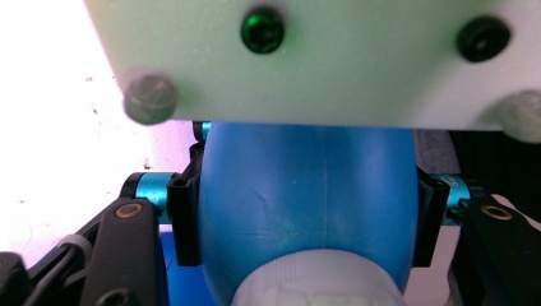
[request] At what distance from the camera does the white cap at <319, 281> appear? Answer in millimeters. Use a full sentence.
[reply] Judging by eye, the white cap at <319, 281> is 54 mm from the camera.
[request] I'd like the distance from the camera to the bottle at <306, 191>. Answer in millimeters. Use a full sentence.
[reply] The bottle at <306, 191> appears at a camera distance of 66 mm.
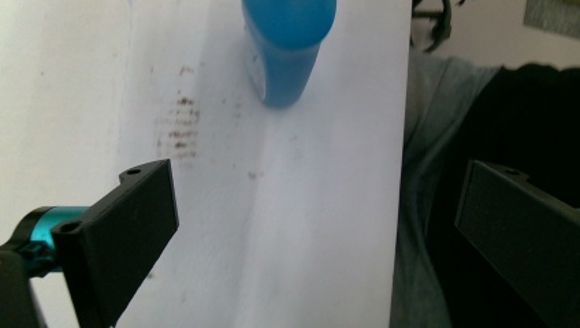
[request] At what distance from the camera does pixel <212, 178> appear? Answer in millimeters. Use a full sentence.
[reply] Judging by eye, pixel <212, 178> is 312 mm from the camera.
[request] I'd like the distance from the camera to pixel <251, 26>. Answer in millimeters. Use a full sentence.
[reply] Pixel <251, 26> appears at a camera distance of 168 mm.
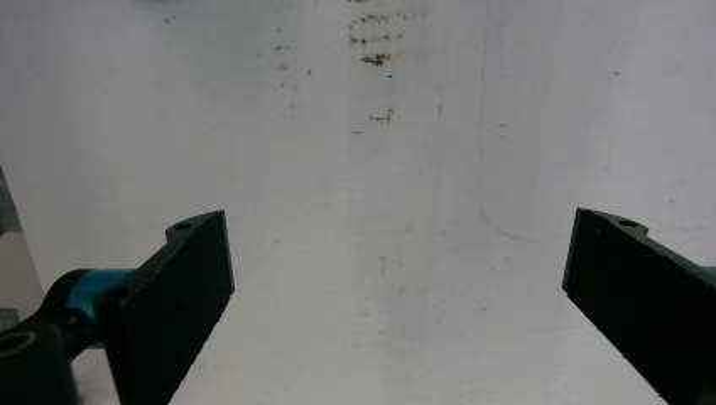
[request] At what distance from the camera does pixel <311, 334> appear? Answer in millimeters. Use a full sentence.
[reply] Judging by eye, pixel <311, 334> is 264 mm from the camera.
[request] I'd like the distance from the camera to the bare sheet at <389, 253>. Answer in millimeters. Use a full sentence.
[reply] The bare sheet at <389, 253> appears at a camera distance of 246 mm.
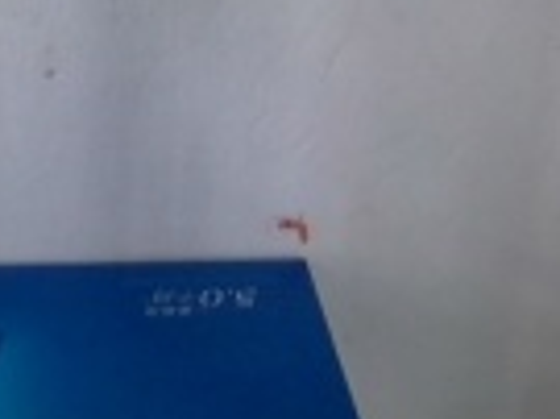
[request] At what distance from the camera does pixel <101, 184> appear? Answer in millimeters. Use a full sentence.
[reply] Judging by eye, pixel <101, 184> is 287 mm from the camera.
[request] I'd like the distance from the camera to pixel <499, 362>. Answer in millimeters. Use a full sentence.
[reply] Pixel <499, 362> appears at a camera distance of 326 mm.
